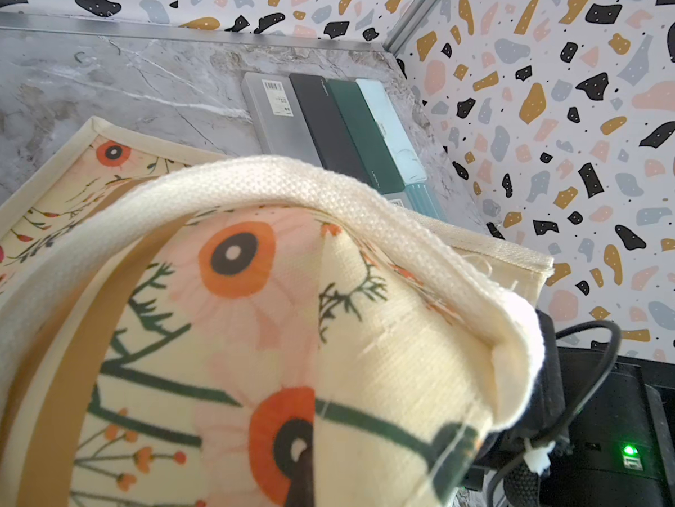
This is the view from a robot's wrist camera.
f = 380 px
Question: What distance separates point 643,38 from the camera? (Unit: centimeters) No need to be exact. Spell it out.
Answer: Fifty-eight centimetres

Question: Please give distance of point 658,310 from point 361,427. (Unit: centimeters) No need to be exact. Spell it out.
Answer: Eighty-one centimetres

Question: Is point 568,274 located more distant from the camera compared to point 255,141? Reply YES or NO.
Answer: YES

